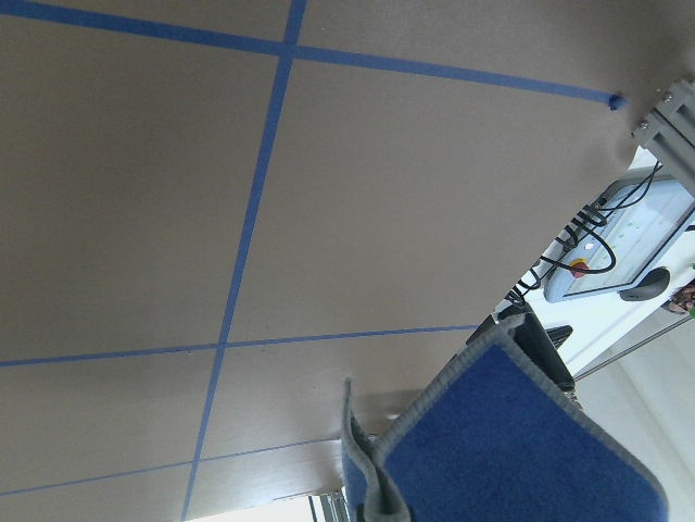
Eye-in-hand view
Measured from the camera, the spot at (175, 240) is 467 mm away.
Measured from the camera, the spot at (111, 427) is 719 mm away.
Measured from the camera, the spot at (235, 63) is 350 mm away.
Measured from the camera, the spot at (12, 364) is 543 mm away.
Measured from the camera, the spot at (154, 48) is 326 mm away.
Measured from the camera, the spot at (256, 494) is 1180 mm away.
